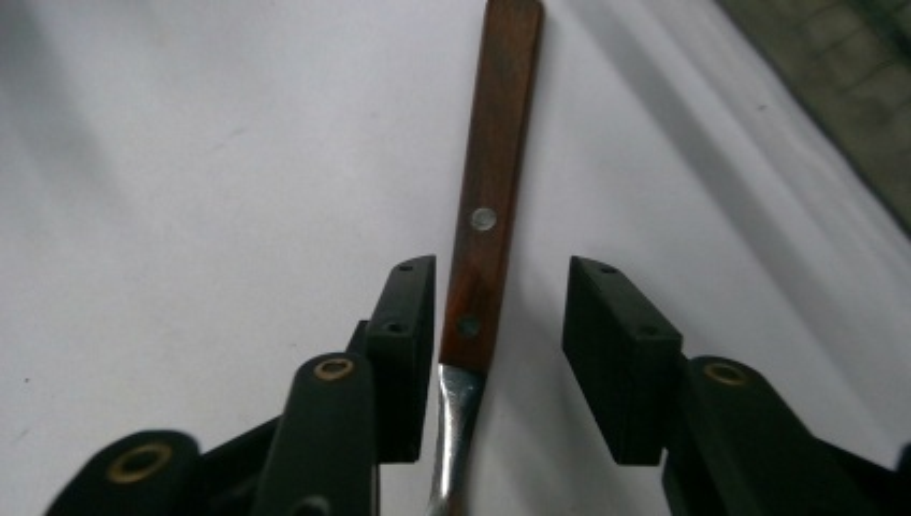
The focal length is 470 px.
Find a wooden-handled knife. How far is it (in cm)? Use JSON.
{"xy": [495, 181], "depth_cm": 11.8}
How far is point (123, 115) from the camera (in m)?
0.148
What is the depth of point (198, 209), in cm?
14.0
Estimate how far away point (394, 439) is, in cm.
7.5
